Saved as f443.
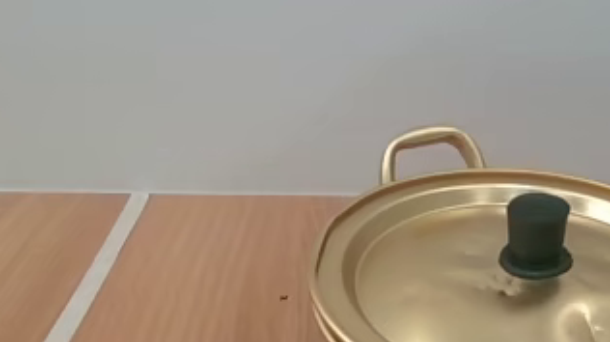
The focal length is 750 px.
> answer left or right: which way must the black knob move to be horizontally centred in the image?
Left.
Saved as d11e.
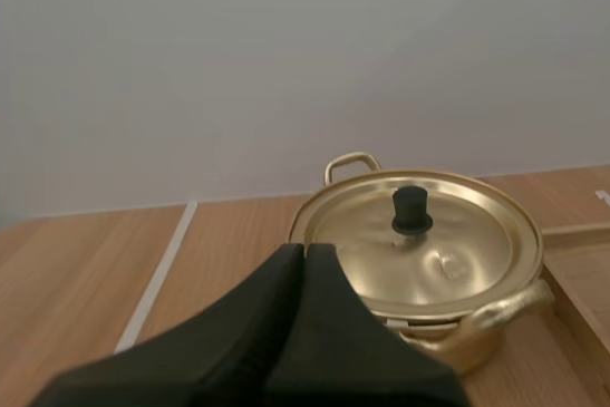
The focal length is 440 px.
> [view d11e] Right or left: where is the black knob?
Right.
